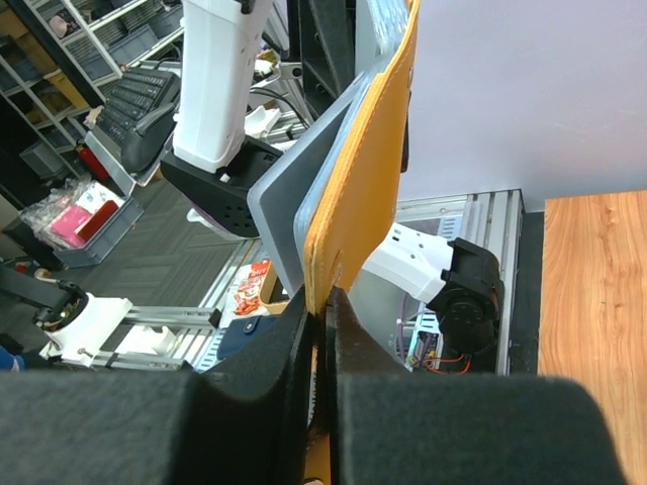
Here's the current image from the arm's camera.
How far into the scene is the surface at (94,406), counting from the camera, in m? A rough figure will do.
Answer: Its depth is about 0.03 m.
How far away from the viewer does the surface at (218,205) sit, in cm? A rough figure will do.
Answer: Maybe 45 cm.
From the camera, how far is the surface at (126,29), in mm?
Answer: Maybe 3877 mm.
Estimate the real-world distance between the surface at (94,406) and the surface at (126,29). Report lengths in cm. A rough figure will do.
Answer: It comes to 462 cm.
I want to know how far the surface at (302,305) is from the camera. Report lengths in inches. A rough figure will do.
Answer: 5 in.
